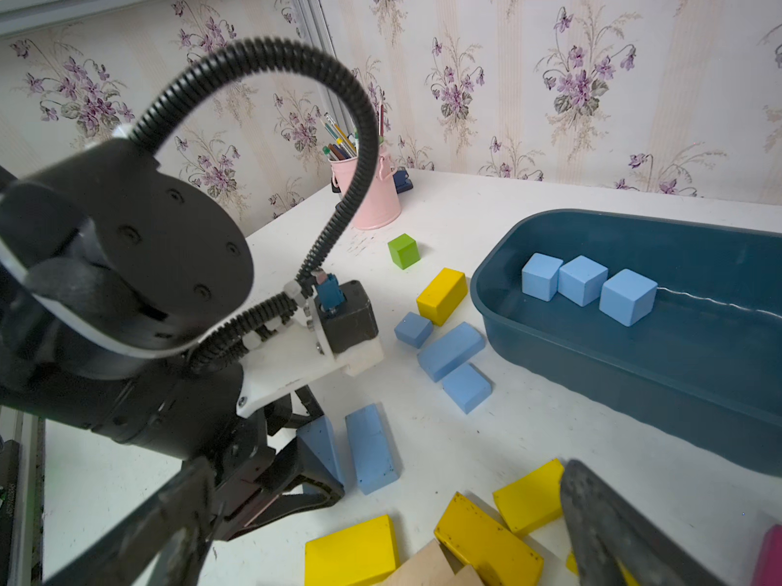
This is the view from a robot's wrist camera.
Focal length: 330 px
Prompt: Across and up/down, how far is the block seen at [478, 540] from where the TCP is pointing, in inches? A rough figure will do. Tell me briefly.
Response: Shift 2 inches right and 5 inches down.

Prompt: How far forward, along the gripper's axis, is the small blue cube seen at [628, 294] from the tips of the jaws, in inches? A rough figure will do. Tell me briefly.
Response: About 8 inches along the axis.

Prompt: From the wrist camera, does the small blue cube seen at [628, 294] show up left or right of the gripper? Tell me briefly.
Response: right

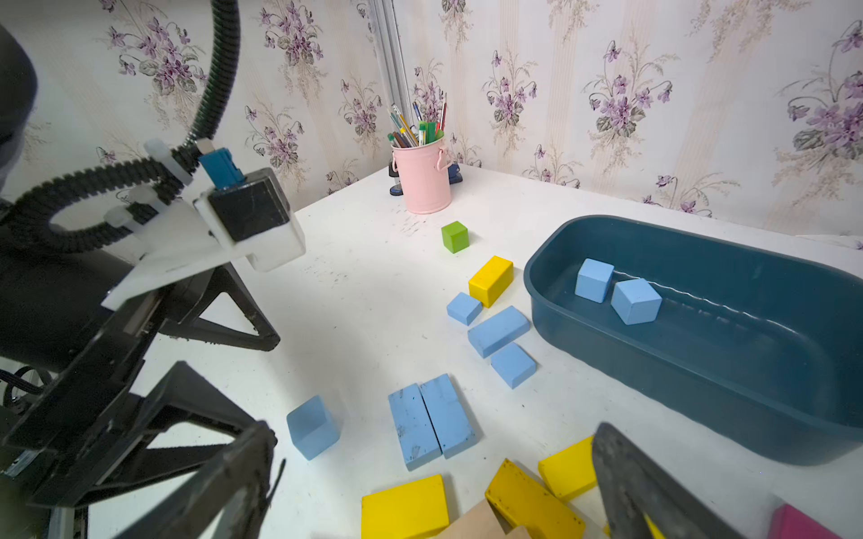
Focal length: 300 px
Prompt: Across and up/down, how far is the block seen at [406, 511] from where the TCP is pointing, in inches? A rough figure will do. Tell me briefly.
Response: Shift 1 inch left and 6 inches down.

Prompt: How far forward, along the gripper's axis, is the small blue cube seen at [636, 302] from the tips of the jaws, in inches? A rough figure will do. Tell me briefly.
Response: About 8 inches along the axis.

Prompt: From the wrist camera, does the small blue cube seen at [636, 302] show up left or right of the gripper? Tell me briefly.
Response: right

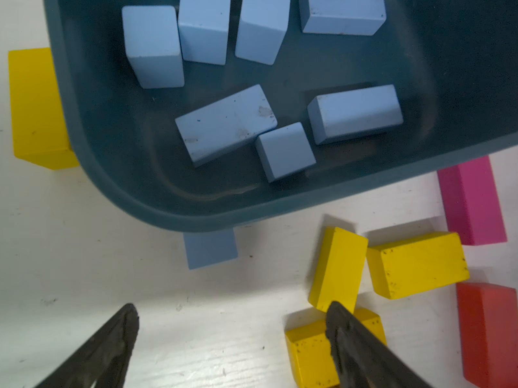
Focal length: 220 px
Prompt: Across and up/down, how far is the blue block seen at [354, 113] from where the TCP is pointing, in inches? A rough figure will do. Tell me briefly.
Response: Shift 3 inches right and 3 inches up.

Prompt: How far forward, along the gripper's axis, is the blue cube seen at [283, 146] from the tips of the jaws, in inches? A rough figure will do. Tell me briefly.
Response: About 3 inches along the axis.

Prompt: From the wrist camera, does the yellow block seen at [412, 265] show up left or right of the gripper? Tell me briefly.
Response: right

